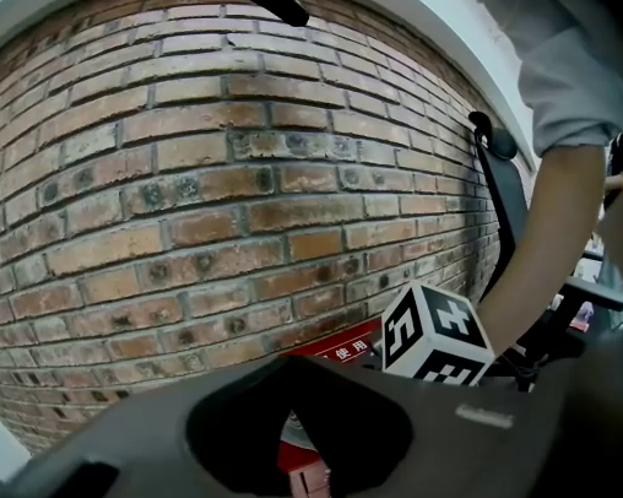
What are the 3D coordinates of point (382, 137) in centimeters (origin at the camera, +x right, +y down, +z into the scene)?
(16.6, -25.6, 39.6)

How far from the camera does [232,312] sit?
29.0 centimetres

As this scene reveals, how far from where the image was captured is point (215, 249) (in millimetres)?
267

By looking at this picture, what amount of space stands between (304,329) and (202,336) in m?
0.200

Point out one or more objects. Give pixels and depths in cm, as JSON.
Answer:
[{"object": "box", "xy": [336, 350], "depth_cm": 31.7}]

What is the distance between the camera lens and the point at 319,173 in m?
0.335

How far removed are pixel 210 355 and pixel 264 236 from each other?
0.244m

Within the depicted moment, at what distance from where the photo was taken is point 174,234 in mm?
236

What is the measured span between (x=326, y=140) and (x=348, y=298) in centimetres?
32.6

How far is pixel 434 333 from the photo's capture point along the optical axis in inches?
4.03

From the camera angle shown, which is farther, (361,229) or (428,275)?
(428,275)

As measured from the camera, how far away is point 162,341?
23.4 cm

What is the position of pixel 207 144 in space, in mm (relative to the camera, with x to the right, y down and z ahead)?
(-155, -169, 244)

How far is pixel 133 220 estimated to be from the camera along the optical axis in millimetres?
204

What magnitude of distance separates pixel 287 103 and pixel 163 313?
16.76 inches

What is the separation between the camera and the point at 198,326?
0.262 m

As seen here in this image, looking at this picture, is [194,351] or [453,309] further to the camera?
[194,351]

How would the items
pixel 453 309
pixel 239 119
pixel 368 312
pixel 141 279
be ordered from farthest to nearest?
pixel 368 312 → pixel 239 119 → pixel 141 279 → pixel 453 309
